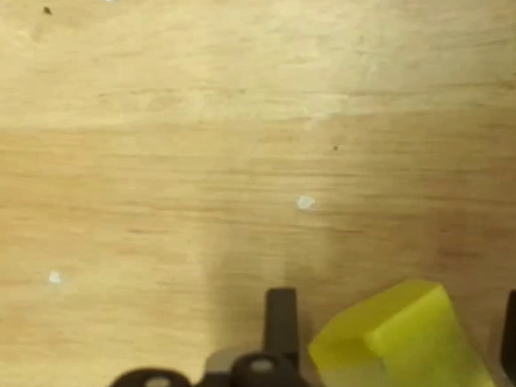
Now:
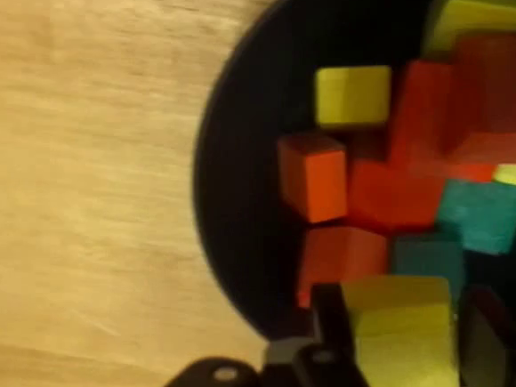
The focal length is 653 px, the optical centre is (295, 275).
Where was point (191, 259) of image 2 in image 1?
out of view
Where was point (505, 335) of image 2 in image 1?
on the gripper
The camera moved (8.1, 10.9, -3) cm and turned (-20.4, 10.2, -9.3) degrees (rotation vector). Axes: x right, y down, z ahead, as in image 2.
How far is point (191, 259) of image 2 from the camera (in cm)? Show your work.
In image 1: out of view, so can't triangulate
Depth by eye ≈ 31.4 cm
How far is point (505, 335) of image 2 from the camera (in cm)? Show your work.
In image 1: it moves with the camera, so can't triangulate
Depth by eye ≈ 14.0 cm
